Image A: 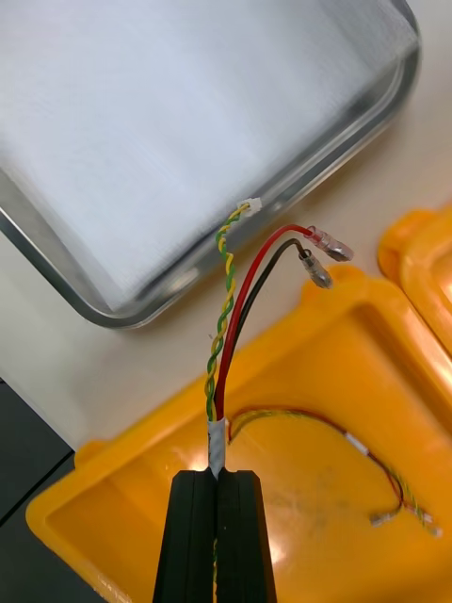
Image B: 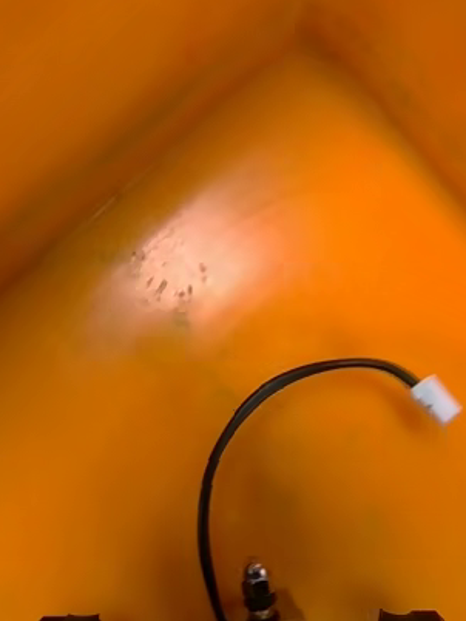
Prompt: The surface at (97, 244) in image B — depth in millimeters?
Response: 123 mm.

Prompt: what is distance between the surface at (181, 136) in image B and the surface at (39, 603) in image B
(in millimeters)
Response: 96 mm.

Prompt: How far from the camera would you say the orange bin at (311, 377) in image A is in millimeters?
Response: 280 mm.

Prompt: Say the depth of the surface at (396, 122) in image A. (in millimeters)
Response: 227 mm.

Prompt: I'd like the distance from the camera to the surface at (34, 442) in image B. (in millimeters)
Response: 117 mm.

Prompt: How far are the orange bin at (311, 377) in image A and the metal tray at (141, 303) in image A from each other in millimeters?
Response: 137 mm.

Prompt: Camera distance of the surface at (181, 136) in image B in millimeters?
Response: 126 mm.

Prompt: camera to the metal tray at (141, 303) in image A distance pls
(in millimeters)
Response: 249 mm.

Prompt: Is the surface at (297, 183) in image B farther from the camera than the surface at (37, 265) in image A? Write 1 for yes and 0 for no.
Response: 0

